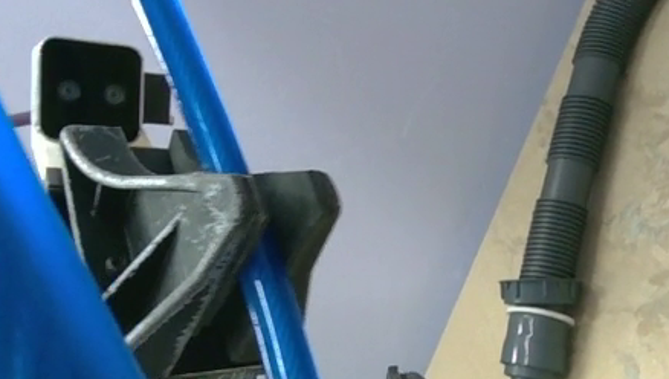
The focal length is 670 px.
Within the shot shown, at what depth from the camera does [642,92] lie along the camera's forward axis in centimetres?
58.0

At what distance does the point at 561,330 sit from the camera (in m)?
0.533

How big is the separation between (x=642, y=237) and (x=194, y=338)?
43.5 cm

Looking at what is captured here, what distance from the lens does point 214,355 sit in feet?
0.671

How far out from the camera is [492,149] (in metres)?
0.765

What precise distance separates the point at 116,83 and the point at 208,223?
14.0 cm

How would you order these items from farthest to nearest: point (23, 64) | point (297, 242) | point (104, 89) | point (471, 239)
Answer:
point (471, 239) > point (23, 64) > point (104, 89) > point (297, 242)

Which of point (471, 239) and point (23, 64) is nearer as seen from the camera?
point (23, 64)

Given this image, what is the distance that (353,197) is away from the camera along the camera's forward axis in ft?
2.472

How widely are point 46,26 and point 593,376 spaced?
0.595 metres

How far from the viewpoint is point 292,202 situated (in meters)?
0.168

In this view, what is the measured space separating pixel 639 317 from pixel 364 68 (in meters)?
0.376

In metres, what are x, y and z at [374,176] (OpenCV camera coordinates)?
(0.045, -0.013, 0.751)

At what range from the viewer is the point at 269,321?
164 millimetres

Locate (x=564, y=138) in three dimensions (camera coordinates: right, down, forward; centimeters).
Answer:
(20.3, -4.4, 59.1)

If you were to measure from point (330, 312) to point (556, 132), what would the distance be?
337 millimetres

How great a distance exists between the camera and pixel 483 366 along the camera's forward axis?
26.71 inches

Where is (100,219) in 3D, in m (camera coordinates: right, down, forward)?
(-0.080, 0.010, 0.225)

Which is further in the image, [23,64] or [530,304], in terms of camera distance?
[23,64]

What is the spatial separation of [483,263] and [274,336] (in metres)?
0.610

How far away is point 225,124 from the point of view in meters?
0.192

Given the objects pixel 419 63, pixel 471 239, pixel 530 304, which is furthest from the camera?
pixel 471 239

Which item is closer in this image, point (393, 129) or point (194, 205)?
point (194, 205)
